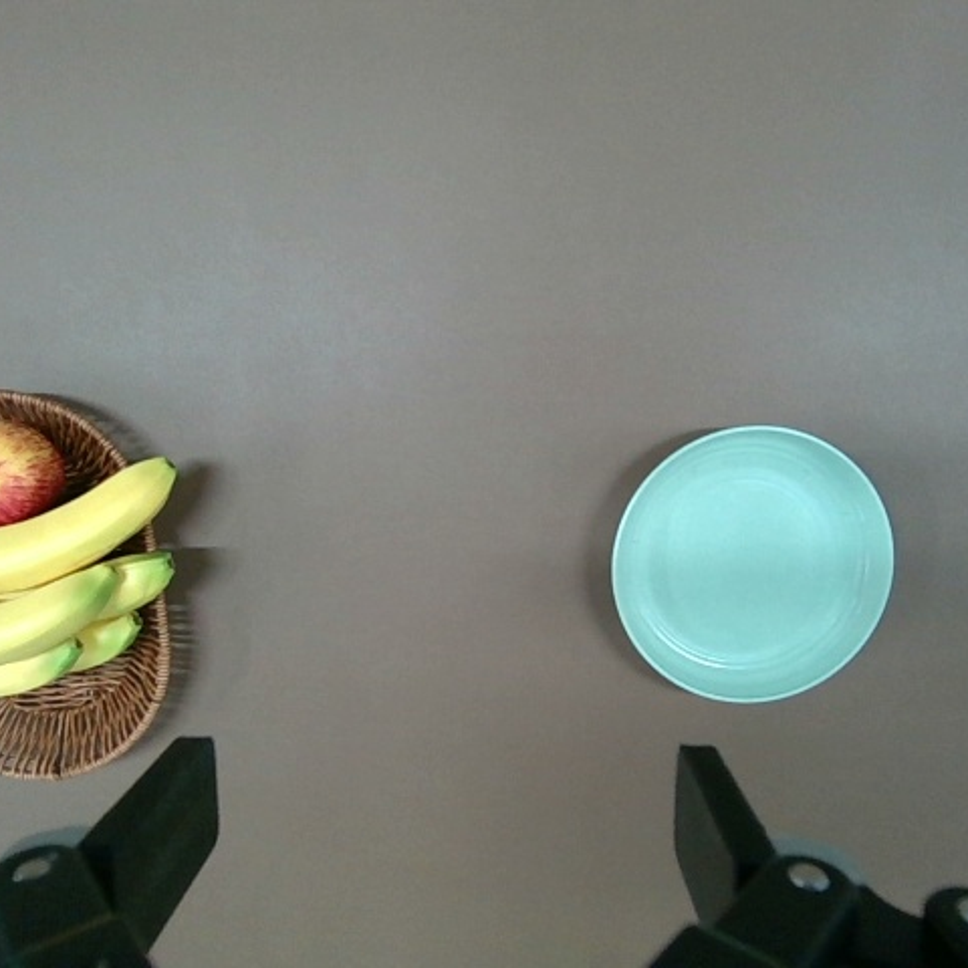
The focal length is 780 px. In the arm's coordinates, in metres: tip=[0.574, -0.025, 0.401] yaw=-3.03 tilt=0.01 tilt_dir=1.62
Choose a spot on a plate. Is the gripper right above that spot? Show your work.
Plate: pixel (753, 561)
Where the gripper would land: (483, 525)
Error right in the picture ≈ 0.195 m
Error up in the picture ≈ -0.031 m
Picture right, in the arm's axes = (cos(yaw), sin(yaw)) = (cos(-3.03), sin(-3.03)) = (-0.994, -0.111)
Picture up, in the arm's axes = (-sin(yaw), cos(yaw)) = (0.111, -0.994)
Move = error right × picture right + error up × picture up = 0.195 × (-0.994, -0.111) + (-0.031) × (0.111, -0.994) = (-0.197, 0.009) m
New position = tip + move = (0.574, -0.025) + (-0.197, 0.009) = (0.377, -0.016) m
Distance to move = √((-0.197)² + 0.009²) = 0.197 m
Lined up (within 0.02 m)? 0.197 ≥ 0.02, so no
